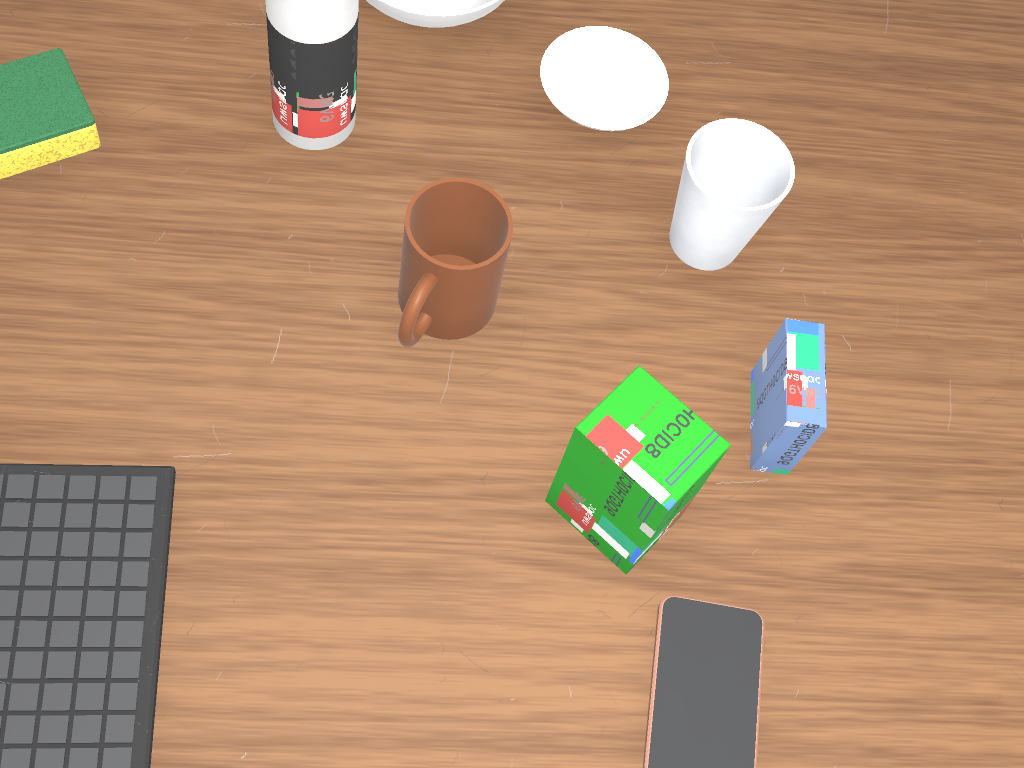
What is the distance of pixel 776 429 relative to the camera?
2.831ft

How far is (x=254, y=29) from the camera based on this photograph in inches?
40.57

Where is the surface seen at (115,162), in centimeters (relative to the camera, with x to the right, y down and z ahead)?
(-29.2, -16.3, 96.1)

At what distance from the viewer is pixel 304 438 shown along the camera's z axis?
88.4 cm

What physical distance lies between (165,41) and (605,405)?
487mm

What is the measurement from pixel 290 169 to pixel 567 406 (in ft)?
0.91

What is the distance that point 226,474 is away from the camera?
866 mm

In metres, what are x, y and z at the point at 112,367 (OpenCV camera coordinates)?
(-0.272, -0.011, 0.890)

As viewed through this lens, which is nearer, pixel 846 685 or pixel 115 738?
pixel 115 738

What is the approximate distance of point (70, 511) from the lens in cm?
82.5

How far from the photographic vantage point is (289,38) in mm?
880

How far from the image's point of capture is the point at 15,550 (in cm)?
81.0

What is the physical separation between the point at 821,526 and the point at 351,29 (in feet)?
1.54

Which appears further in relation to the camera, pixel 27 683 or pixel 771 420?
pixel 771 420

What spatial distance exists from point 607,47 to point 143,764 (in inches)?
25.28

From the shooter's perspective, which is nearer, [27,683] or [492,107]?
[27,683]

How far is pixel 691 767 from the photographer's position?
812 mm
